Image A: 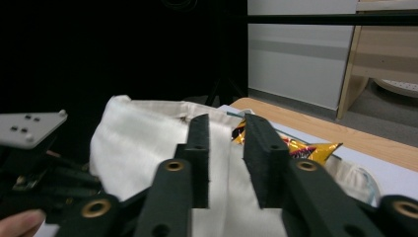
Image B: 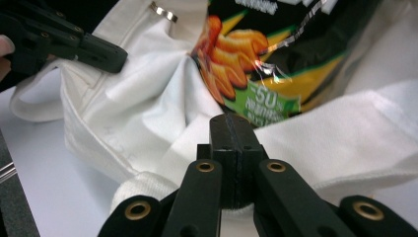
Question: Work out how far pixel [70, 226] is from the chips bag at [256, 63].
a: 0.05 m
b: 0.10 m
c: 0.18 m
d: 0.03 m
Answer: c: 0.18 m

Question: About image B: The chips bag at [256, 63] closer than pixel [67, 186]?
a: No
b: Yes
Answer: b: Yes

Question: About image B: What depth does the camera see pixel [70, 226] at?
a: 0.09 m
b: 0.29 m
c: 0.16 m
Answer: c: 0.16 m

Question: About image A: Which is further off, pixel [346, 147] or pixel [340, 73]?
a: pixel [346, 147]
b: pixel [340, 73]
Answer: b: pixel [340, 73]

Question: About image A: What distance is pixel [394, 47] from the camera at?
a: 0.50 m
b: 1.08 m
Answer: b: 1.08 m

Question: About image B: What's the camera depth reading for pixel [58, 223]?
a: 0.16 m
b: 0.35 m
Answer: a: 0.16 m

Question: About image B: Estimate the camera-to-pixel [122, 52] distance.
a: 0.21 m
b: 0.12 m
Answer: a: 0.21 m

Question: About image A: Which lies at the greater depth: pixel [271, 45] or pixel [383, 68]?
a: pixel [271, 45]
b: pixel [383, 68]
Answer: a: pixel [271, 45]

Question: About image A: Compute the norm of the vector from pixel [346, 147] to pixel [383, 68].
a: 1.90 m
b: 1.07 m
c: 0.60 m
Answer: b: 1.07 m

